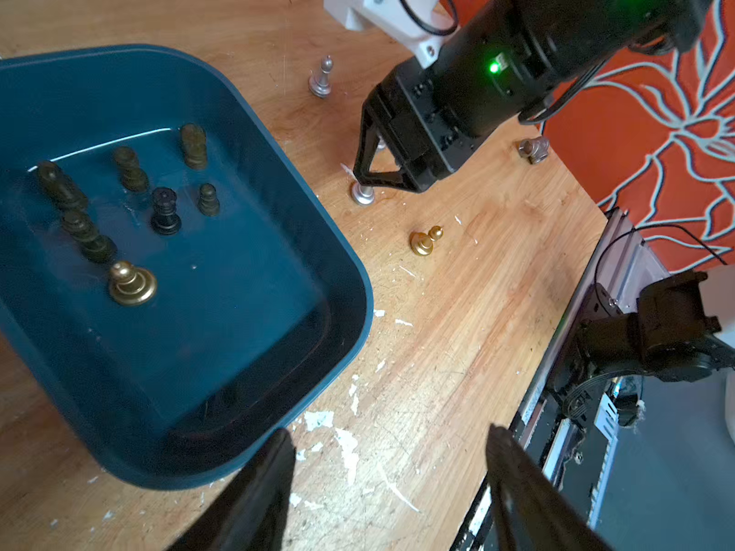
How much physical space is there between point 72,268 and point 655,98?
72.3 cm

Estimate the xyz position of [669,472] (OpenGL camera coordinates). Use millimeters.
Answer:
(394, -240, -383)

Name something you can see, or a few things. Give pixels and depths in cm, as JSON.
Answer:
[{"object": "desk", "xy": [466, 357], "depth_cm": 31.4}, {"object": "box", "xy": [336, 310], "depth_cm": 26.4}]

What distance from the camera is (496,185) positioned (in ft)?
1.373

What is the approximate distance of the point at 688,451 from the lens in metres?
0.411

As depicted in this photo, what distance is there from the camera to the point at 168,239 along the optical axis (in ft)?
0.783

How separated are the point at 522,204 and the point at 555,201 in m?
0.081

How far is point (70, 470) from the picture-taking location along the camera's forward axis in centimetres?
18.8

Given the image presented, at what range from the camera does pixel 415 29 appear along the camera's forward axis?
7.27 inches

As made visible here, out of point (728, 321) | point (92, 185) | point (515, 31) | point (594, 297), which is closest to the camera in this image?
point (515, 31)

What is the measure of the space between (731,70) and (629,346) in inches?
15.39

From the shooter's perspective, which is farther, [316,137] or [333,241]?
[316,137]

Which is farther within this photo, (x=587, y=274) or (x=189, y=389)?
(x=587, y=274)

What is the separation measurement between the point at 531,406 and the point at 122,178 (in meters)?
0.418

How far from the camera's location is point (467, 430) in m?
0.290

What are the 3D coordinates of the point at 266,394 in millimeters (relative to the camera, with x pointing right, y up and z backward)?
(-73, -81, -232)

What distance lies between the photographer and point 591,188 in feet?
1.853

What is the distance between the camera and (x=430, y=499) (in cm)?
25.9
